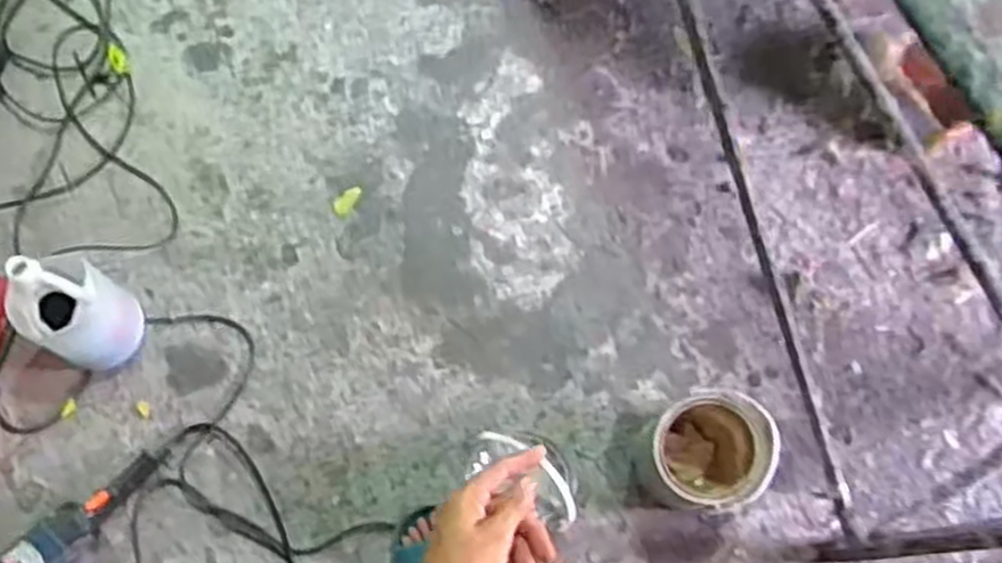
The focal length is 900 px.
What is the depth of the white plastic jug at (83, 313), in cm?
142.3
